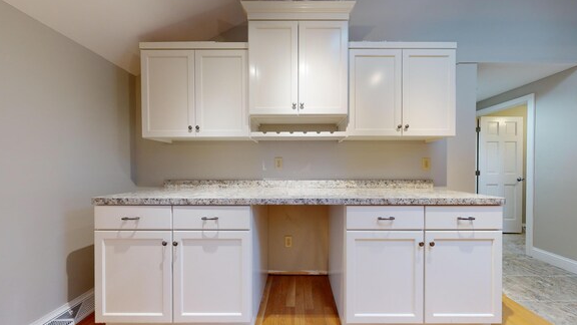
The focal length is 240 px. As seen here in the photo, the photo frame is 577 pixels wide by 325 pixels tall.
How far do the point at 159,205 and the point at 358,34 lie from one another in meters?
2.25

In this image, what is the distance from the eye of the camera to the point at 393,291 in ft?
4.95

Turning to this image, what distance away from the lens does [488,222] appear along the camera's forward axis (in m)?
1.48

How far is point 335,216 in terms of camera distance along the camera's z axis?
75.1 inches

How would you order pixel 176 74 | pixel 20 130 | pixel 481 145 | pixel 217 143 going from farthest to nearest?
pixel 481 145 → pixel 217 143 → pixel 176 74 → pixel 20 130

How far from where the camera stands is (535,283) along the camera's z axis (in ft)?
7.03

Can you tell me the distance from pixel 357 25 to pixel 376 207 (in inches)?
70.8

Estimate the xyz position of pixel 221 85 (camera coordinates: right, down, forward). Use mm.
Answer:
(-530, -614, 1985)

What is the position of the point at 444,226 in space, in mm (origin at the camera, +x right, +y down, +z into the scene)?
(1005, 410, 1495)

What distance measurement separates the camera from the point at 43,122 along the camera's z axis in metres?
1.61

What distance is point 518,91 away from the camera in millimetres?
3045

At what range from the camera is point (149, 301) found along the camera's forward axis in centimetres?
158

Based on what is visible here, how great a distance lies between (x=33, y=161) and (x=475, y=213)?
9.09 ft

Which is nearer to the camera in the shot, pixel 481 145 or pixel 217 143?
pixel 217 143

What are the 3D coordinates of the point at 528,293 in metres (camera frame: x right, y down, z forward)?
(2.09, 1.14, 1.98)

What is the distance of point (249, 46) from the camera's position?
190 cm

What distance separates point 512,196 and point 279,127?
14.0 feet

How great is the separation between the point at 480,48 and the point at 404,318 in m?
2.51

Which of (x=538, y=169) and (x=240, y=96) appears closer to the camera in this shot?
(x=240, y=96)

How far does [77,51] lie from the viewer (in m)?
1.86

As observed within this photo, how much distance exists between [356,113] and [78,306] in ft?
8.22

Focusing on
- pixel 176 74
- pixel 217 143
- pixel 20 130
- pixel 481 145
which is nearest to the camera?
pixel 20 130

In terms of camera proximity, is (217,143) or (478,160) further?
(478,160)
